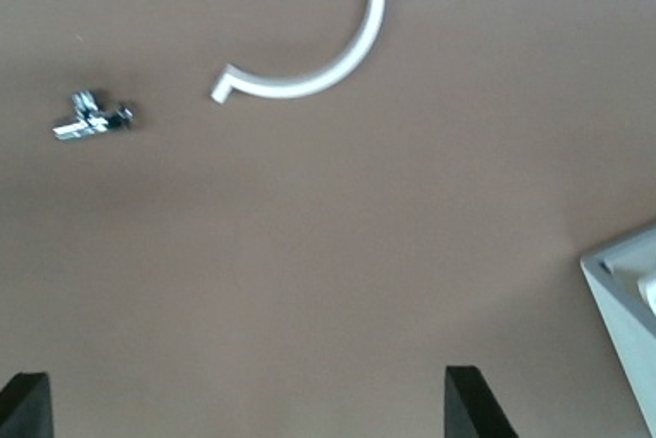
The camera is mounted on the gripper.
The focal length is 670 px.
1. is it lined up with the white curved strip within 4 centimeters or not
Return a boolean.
false
